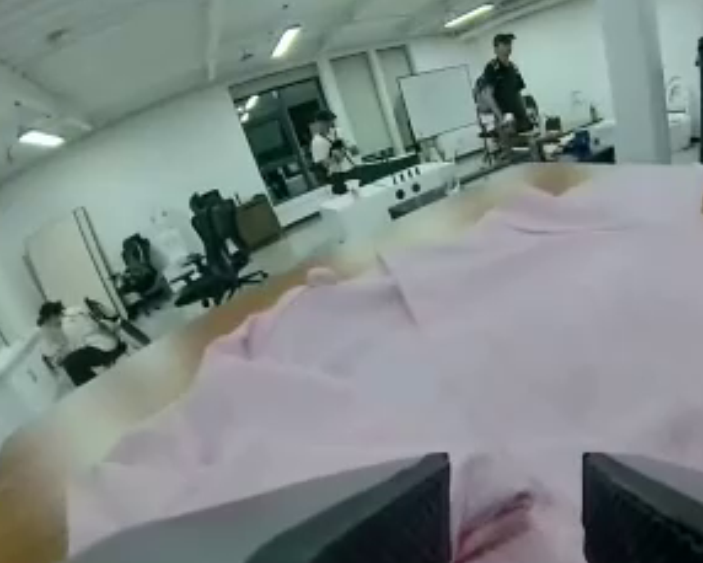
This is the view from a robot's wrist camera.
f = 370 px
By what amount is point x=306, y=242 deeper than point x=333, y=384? ~518.7 cm
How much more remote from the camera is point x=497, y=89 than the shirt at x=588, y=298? ~304.8 cm
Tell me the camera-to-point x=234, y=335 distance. ~36.7 cm
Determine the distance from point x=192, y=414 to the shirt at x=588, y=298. ~30.0 cm
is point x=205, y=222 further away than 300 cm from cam yes
